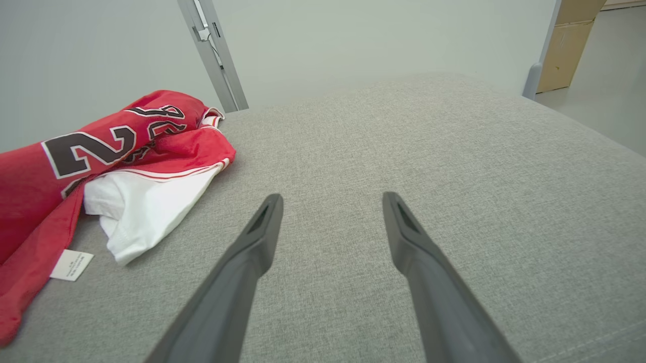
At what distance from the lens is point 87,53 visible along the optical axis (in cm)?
63.3

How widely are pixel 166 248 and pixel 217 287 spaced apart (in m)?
0.190

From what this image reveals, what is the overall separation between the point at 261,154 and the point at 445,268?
26.6 centimetres

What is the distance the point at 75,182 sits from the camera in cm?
24.8

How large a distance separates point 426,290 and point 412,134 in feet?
0.845

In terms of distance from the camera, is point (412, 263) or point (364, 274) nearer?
point (412, 263)

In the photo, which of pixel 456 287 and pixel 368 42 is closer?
pixel 456 287

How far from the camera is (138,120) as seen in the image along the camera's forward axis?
0.294 meters

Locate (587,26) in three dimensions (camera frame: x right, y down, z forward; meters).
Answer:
(1.235, -0.715, 1.078)

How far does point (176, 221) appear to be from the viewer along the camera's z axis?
0.231 metres

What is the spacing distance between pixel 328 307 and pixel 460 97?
0.357 meters

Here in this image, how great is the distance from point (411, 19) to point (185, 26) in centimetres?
60.5

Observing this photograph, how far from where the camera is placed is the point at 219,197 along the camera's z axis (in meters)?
0.256

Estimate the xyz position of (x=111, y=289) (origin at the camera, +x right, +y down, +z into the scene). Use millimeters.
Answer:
(-171, 89, 197)

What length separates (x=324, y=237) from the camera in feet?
0.678

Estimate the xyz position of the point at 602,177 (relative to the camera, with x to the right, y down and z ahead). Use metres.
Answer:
(0.258, -0.002, 0.217)

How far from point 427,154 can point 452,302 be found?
0.226m

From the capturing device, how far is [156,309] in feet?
0.595

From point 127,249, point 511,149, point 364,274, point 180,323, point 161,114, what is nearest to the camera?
point 180,323

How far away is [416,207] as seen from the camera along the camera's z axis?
0.216 meters

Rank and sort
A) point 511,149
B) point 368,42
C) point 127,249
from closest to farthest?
point 127,249 → point 511,149 → point 368,42

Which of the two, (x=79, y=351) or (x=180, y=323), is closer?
(x=180, y=323)

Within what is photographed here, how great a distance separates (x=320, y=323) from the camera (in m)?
0.164
